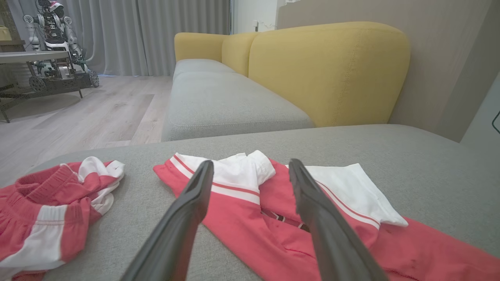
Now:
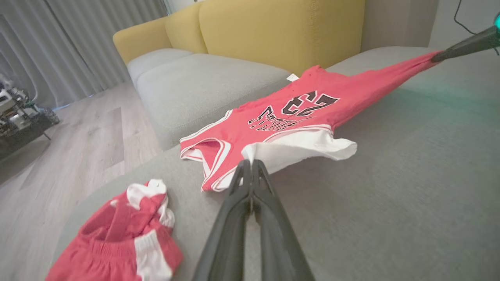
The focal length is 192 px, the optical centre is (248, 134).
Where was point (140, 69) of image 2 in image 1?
[183, 69]
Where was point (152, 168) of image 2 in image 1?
[130, 152]
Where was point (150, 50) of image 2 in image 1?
[201, 57]
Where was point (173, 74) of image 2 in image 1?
[206, 81]
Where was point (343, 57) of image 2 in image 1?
[369, 122]
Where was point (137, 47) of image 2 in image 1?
[191, 51]
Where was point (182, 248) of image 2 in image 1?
[94, 240]
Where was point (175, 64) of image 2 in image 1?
[212, 75]
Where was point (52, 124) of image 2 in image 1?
[91, 85]
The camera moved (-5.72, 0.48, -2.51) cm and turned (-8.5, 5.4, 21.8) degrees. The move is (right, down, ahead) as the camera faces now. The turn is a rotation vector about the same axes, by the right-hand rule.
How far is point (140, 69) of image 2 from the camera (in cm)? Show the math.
Match in image 1: (183, 69)
Lens distortion: small
With the camera's turn undone = (183, 69) rotated by (8.5, -5.4, -21.8) degrees = (131, 69)
Shift in x = 131 − 140 = -9 px, too small to triangulate
Depth ≈ 157.2 cm
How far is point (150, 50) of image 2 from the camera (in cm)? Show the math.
Match in image 1: (201, 57)
Lens distortion: small
With the camera's turn undone = (201, 57) rotated by (8.5, -5.4, -21.8) degrees = (144, 49)
Shift in x = 144 − 150 = -6 px, too small to triangulate
Depth ≈ 233.4 cm
